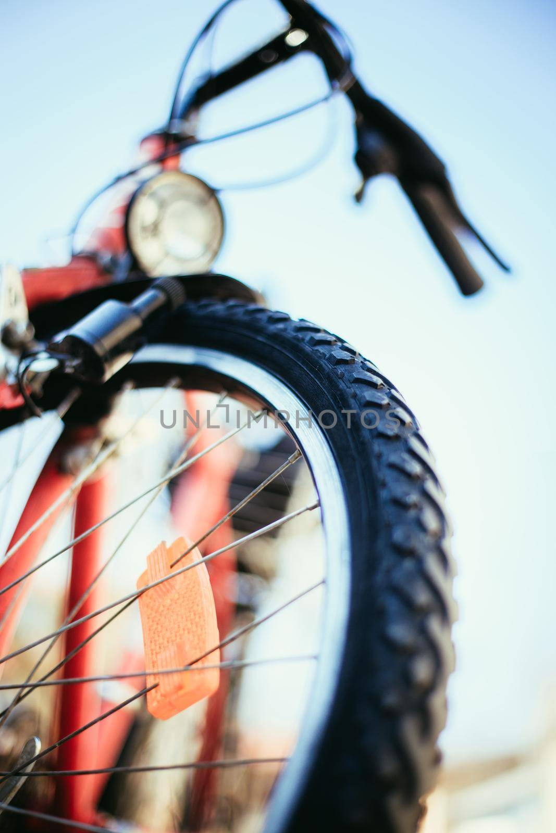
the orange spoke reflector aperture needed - 3 cm
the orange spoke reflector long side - 8 cm
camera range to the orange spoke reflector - 26 cm
